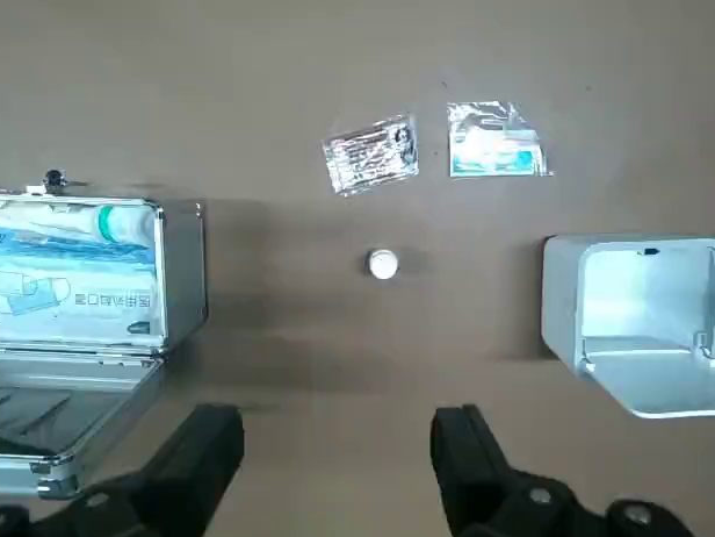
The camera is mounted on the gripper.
Point to the open white waste bin, then give the depth in mm. Return JSON.

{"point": [641, 327], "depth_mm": 551}

The small white medicine bottle — depth (mm)? Return JSON.

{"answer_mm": 509}

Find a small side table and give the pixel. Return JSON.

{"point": null}

Camera-to-surface at [714, 246] range (mm)? Return JSON.

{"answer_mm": 424}

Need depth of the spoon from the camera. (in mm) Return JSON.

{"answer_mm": null}

Is the surface at [35, 406] or is the surface at [319, 527] the farther one from the camera? Return JSON.

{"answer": "surface at [319, 527]"}

Compute the depth of the open silver medical kit in camera coordinates. (in mm) Return JSON.

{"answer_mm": 494}

